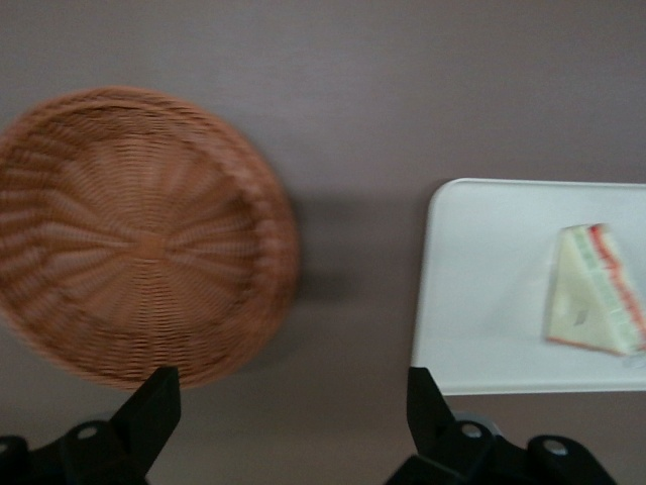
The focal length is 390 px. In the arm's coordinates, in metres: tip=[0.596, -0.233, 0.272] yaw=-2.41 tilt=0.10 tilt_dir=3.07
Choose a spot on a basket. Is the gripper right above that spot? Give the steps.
Basket: pixel (148, 248)
Going straight down, the gripper lands at: (294, 249)
Offset right in the picture: about -0.149 m
Offset up in the picture: about -0.004 m
Picture right, in the arm's axes = (cos(yaw), sin(yaw)) = (cos(-2.41), sin(-2.41)) = (-0.744, -0.668)
Picture up, in the arm's axes = (-sin(yaw), cos(yaw)) = (0.668, -0.744)
Move = offset right * picture right + offset up * picture up = -0.149 * (-0.744, -0.668) + (-0.004) * (0.668, -0.744) = (0.108, 0.103) m
New position = tip + move = (0.596, -0.233) + (0.108, 0.103) = (0.704, -0.130) m
Length of the move = sqrt(0.108^2 + 0.103^2) = 0.149 m
Lined up (within 0.02 m)? 0.149 >= 0.02, so no
